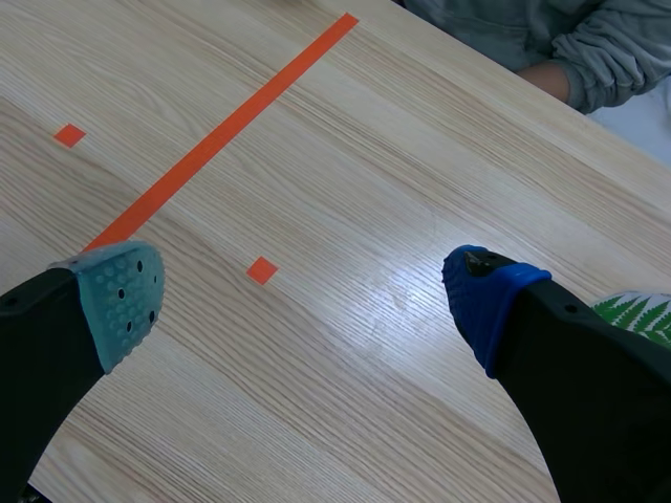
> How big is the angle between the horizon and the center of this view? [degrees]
around 65 degrees
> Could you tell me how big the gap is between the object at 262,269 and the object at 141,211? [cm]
around 9.7 cm
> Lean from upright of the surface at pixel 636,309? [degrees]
around 21 degrees
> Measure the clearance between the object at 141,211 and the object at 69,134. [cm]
around 8.2 cm
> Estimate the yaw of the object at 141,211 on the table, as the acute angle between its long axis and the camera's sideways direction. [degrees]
around 56 degrees
